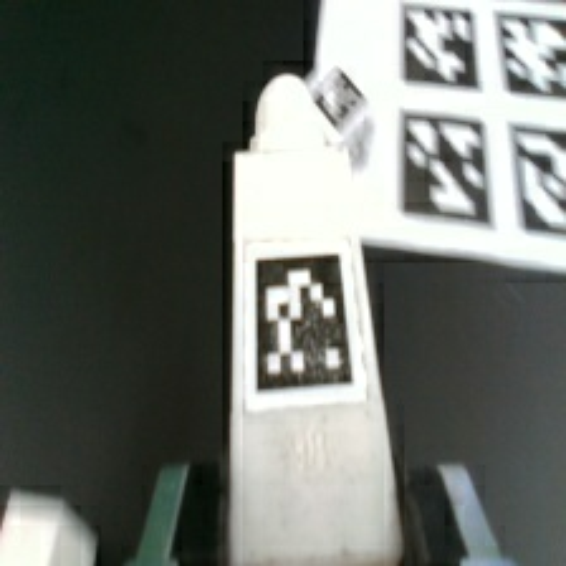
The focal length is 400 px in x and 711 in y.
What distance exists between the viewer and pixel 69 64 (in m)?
0.264

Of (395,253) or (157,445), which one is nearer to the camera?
(157,445)

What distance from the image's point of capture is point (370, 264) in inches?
7.93

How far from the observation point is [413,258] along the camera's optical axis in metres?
0.201

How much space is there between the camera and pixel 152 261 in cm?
20.8

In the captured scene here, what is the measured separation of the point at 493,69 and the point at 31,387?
0.892 feet

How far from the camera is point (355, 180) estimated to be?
8.64 inches

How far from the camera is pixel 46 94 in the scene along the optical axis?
255mm

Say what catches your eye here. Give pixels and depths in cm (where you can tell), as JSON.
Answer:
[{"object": "marker board", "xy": [468, 114], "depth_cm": 23.3}, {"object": "white tagged chair bar", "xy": [304, 329]}]

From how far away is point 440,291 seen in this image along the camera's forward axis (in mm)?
195

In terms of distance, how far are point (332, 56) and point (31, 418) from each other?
0.199 m

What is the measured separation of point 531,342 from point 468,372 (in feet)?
0.103

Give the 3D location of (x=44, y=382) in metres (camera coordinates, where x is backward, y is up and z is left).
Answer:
(-0.187, -0.027, 0.114)

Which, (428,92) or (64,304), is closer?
(64,304)

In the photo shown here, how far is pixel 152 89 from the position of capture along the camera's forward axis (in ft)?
0.827

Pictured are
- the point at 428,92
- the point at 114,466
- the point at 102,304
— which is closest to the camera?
the point at 114,466

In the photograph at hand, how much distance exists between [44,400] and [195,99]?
0.413ft

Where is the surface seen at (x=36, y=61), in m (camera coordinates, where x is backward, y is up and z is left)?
(-0.267, 0.081, 0.167)
